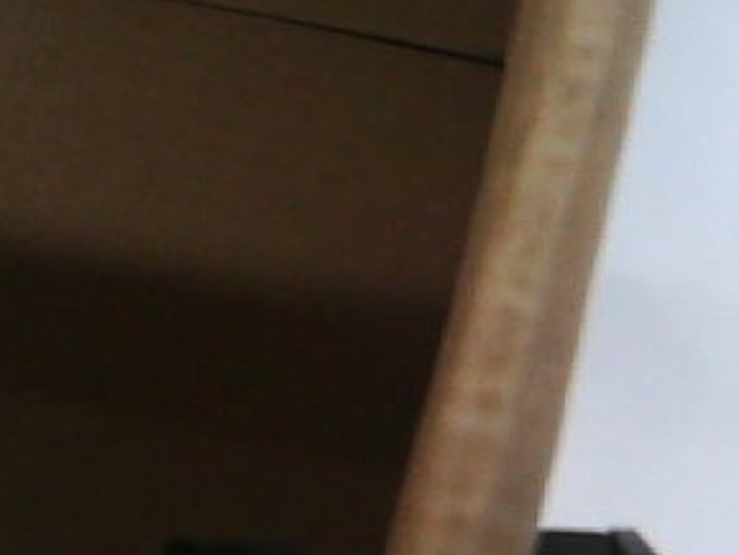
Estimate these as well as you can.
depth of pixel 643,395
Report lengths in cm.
38.3 centimeters

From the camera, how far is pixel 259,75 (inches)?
13.6 inches

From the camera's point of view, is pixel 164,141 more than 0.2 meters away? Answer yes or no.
Yes

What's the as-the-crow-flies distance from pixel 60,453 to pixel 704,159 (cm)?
21.8 centimeters

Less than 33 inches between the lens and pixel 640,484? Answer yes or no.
Yes

